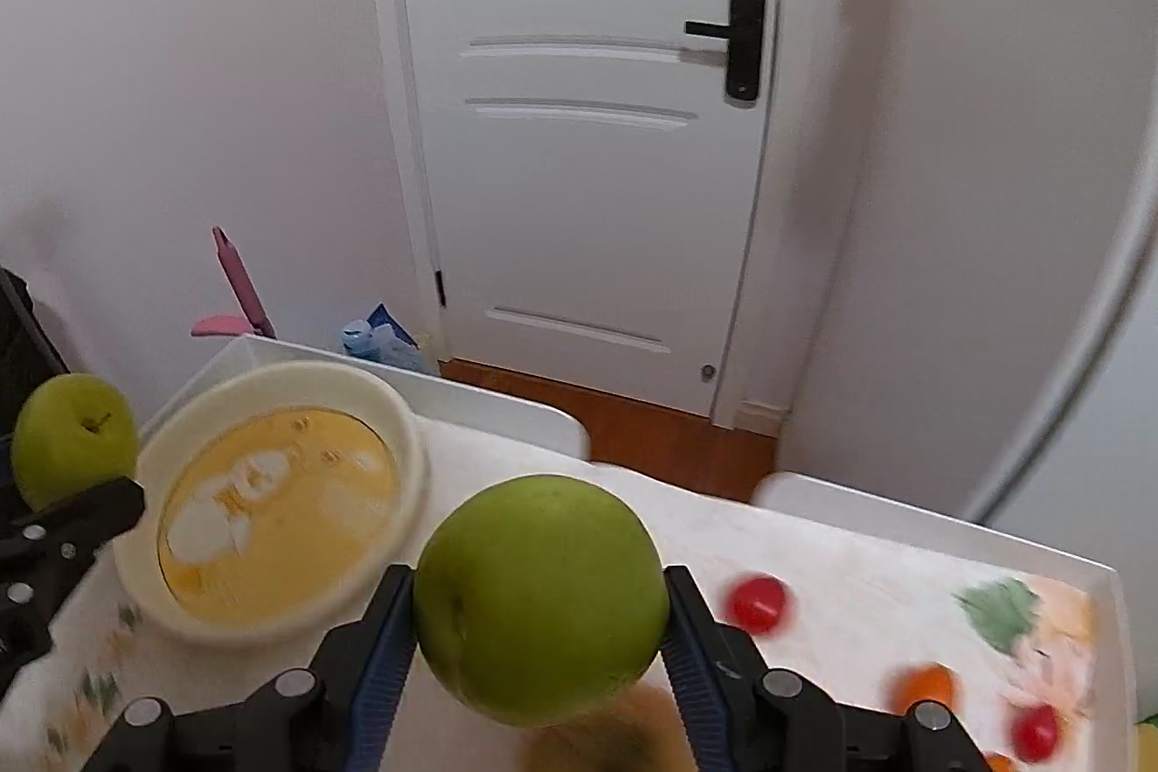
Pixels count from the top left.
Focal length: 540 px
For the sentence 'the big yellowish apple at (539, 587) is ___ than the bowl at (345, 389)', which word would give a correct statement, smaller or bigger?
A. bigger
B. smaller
B
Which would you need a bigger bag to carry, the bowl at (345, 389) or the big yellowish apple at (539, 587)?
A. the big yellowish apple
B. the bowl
B
